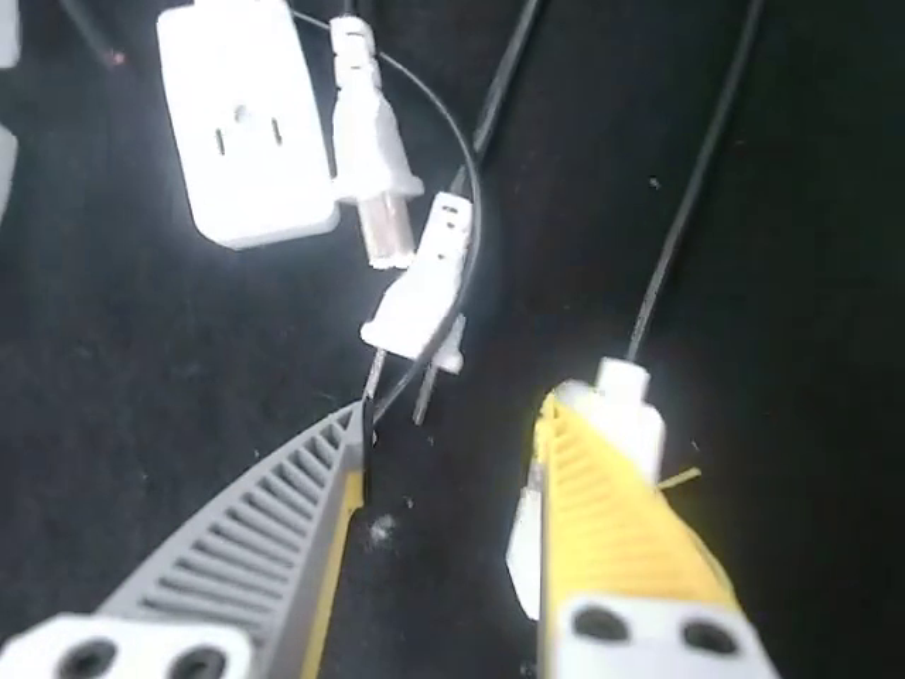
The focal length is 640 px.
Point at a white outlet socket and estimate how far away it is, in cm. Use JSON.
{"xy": [249, 120], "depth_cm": 13.9}
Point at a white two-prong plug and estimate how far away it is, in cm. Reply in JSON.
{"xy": [422, 282], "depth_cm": 14.7}
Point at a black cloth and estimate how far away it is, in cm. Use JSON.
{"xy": [793, 212], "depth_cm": 15.3}
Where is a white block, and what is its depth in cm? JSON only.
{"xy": [624, 393], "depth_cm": 14.3}
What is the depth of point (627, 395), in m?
0.143
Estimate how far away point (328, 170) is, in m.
0.140
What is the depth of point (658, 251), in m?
0.155
